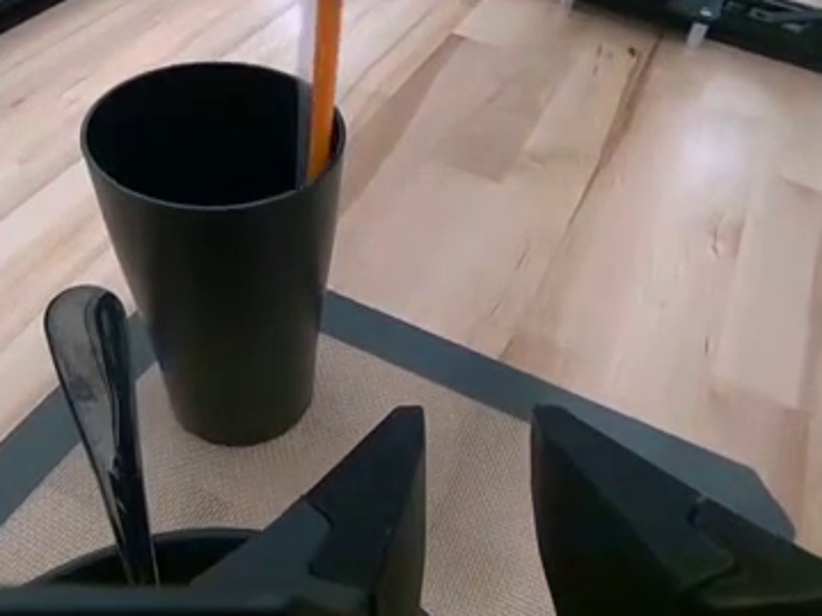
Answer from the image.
Q: Can you estimate how wide the cup actually is?
a: 1.5 centimeters
b: 6.7 centimeters
c: 3.1 centimeters
A: b
Q: If you stretched a string from the cup at column 216, row 241 straight to the black spoon at column 99, row 422, how long would it be?
a: 0.8 centimeters
b: 2.9 centimeters
c: 5.8 centimeters
d: 1.5 centimeters
A: c
Q: Okay, and how long is the cup?
a: 28.5 centimeters
b: 6.6 centimeters
c: 13.8 centimeters
d: 3.2 centimeters
A: c
